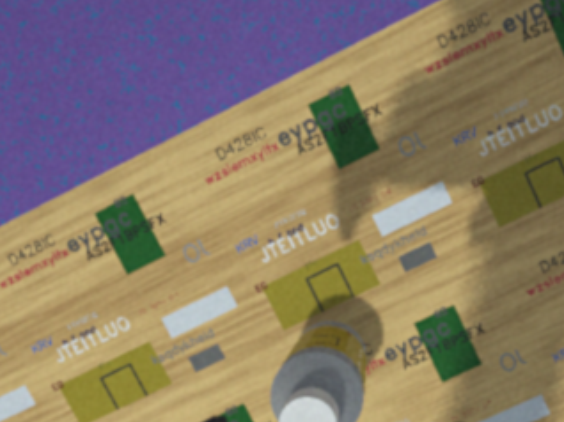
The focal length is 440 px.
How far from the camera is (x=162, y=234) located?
1.171ft

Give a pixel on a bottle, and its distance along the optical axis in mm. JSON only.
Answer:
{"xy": [320, 387], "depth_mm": 230}

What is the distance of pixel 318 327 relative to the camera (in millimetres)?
313

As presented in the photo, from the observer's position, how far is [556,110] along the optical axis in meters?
0.294

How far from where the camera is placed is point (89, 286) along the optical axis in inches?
14.53

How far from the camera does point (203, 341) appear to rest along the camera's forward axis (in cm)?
34.9

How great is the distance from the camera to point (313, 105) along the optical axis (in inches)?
13.12
